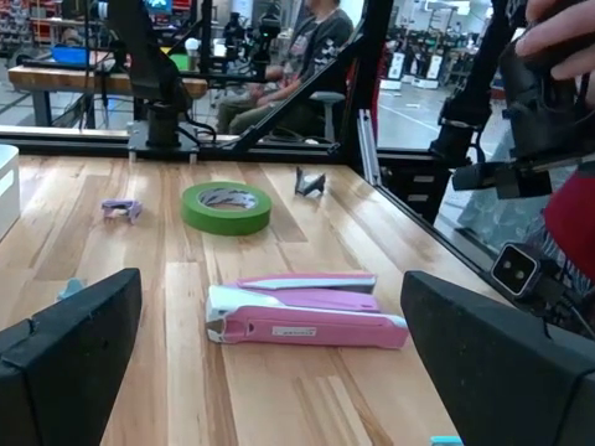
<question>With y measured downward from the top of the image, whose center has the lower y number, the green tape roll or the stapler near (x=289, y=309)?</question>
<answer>the green tape roll</answer>
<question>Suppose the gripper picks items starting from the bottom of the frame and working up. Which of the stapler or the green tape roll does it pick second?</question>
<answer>the green tape roll</answer>
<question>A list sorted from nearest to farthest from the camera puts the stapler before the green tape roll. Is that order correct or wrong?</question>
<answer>correct</answer>
